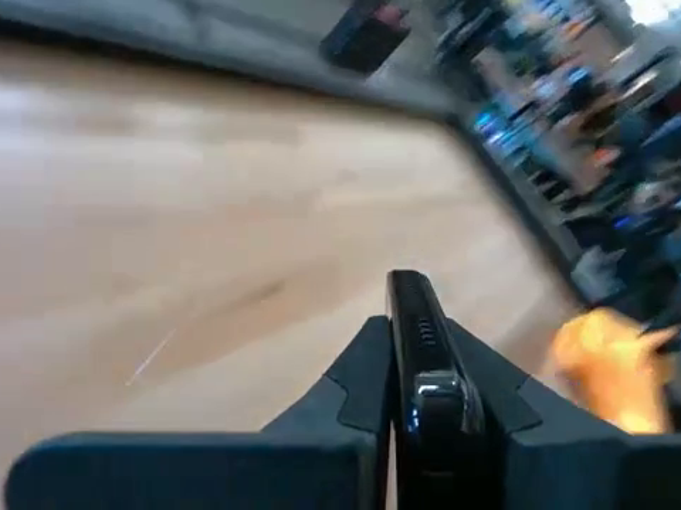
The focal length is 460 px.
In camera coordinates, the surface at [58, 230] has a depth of 7.7 inches.
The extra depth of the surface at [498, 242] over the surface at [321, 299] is 10.5 inches.
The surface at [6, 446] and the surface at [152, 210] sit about 4.8 inches from each other.
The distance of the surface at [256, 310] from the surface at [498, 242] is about 15.2 inches.
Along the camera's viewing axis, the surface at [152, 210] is 9.3 inches out.
